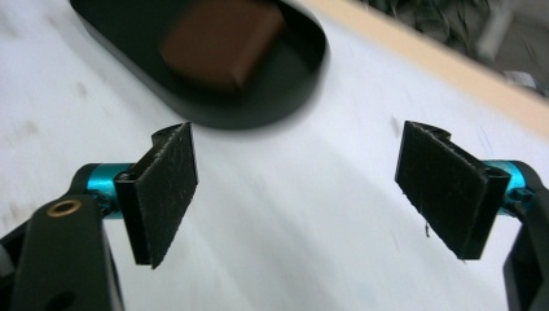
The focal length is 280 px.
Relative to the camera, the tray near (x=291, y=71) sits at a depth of 26 centimetres.
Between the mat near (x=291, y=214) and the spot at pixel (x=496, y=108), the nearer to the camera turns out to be the mat near (x=291, y=214).
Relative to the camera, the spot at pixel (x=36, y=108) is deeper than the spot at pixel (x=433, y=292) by 7 centimetres.
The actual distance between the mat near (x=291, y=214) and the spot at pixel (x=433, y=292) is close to 10 centimetres.
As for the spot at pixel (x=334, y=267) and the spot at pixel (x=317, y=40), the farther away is the spot at pixel (x=317, y=40).
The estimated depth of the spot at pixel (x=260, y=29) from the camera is 25 centimetres.
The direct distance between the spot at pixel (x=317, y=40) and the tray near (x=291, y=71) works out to 4 centimetres.
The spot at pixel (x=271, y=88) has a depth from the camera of 25 centimetres.
